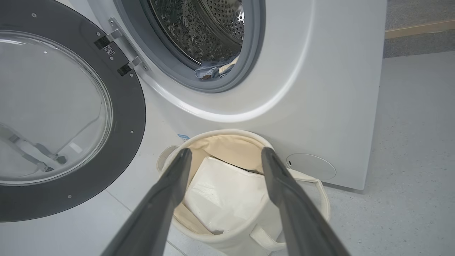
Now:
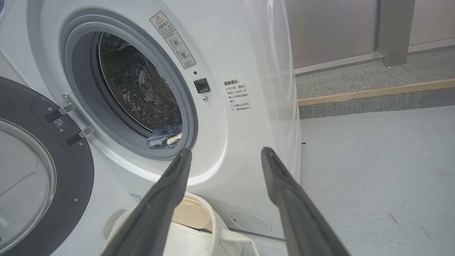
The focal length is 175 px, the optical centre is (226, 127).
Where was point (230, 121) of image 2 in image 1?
[318, 11]
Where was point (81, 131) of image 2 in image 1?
[130, 61]
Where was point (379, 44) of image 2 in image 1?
out of view
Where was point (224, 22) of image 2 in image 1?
out of view
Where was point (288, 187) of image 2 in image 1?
on the gripper
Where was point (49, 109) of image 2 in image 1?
[98, 34]
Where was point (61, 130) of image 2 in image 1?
[111, 58]
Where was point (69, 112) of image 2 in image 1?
[116, 39]
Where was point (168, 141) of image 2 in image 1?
[220, 70]
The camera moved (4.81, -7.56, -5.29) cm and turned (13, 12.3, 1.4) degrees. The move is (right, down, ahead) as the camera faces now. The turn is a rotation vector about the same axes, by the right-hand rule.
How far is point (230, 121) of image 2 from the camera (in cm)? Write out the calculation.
Match in image 1: (318, 11)
Lens distortion: small
Without the rotation = (318, 11) rotated by (-13, -12.3, -1.4) degrees = (265, 66)
Parallax in y = 66 - 121 = -55 px
Pixels from centre = 66 - 127 = -61 px
Depth = (focal length * move down - pixels from centre * move ahead) / parallax = (175 * (-7.56) - (-61) * (-5.29)) / (-55) = (-1323 - 322.69) / (-55) = -1645.69 / (-55) = 29.9 cm
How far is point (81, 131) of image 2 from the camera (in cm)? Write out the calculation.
Match in image 1: (130, 61)
Lens distortion: small
Without the rotation = (130, 61) rotated by (-13, -12.3, -1.4) degrees = (81, 100)
Parallax in y = 100 - 131 = -31 px
Pixels from centre = 100 - 127 = -27 px
Depth = (focal length * move down - pixels from centre * move ahead) / parallax = (175 * (-7.56) - (-27) * (-5.29)) / (-31) = (-1323 - 142.83) / (-31) = -1465.83 / (-31) = 47.3 cm
